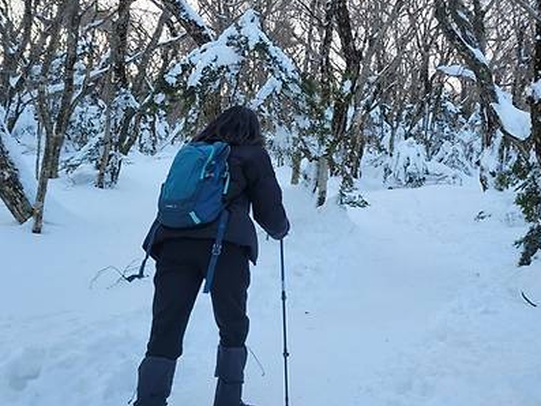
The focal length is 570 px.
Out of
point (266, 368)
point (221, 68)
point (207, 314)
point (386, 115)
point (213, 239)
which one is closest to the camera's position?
point (213, 239)

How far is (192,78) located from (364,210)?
6165mm

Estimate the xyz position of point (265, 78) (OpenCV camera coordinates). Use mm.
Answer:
(-80, -2082, 9534)

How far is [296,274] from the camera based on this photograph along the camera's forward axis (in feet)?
23.3

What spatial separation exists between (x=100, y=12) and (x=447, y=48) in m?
13.9

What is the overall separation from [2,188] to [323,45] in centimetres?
573

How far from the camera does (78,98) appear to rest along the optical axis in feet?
27.0

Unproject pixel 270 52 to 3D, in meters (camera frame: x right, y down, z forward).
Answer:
(0.01, -1.99, 7.53)

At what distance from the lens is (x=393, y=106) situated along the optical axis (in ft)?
83.3

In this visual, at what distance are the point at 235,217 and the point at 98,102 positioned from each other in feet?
55.6

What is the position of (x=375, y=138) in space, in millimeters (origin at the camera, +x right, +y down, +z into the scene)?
(4535, -2792, 24297)

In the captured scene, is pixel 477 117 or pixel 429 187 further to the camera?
pixel 477 117

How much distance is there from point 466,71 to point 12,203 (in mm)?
6021

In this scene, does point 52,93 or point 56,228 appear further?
point 52,93

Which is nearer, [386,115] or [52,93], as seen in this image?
[52,93]

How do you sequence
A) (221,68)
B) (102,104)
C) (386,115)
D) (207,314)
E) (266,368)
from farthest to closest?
(386,115), (102,104), (221,68), (207,314), (266,368)

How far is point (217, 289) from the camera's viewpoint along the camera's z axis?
3.32 m

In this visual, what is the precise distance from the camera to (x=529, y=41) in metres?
18.7

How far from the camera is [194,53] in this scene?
7479 mm

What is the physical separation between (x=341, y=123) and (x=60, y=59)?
13621mm

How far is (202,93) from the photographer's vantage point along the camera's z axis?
739 centimetres

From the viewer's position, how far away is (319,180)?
9.35 m

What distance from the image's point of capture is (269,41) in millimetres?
7585
